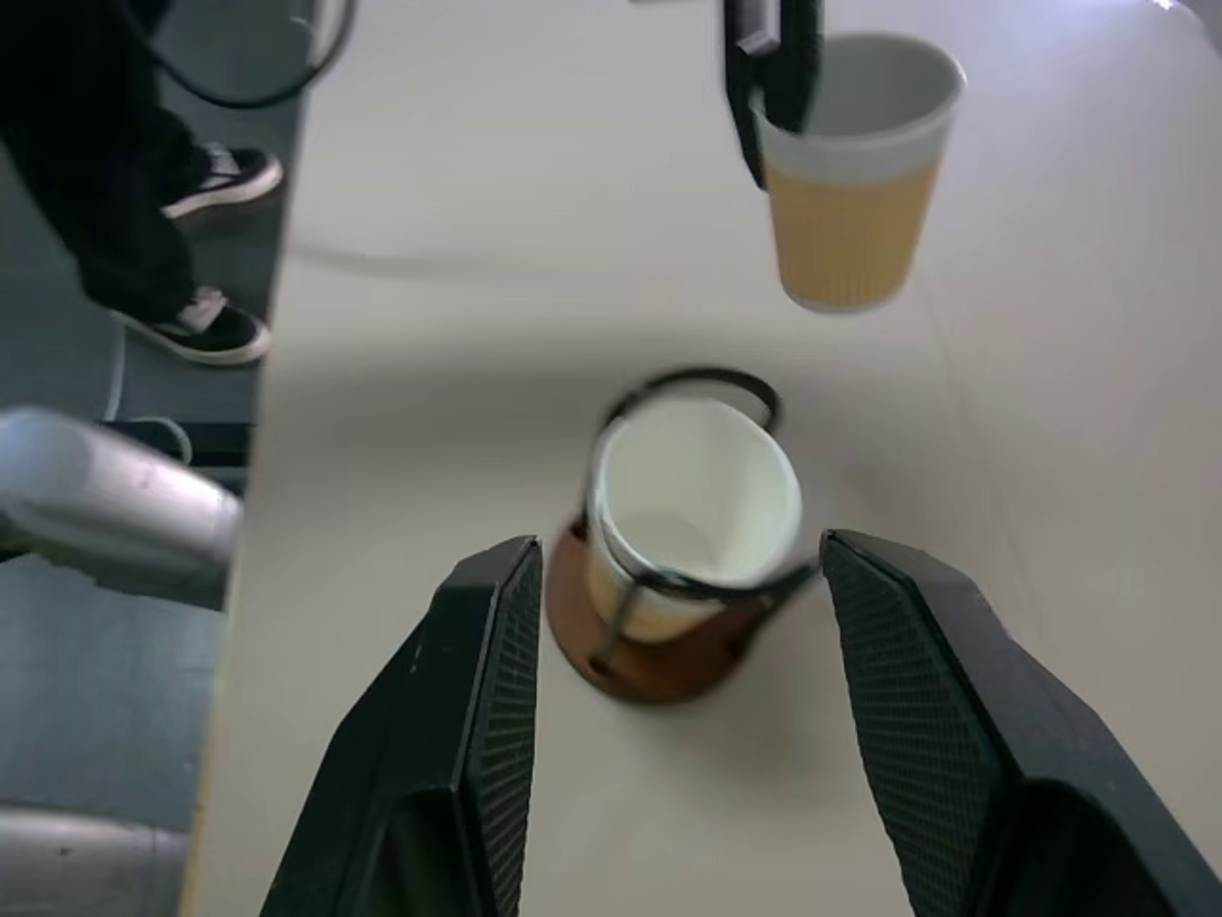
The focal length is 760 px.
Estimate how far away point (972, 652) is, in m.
0.07
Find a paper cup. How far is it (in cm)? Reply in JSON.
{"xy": [850, 180], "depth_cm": 26.4}
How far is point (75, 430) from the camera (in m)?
0.41
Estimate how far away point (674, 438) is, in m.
0.30
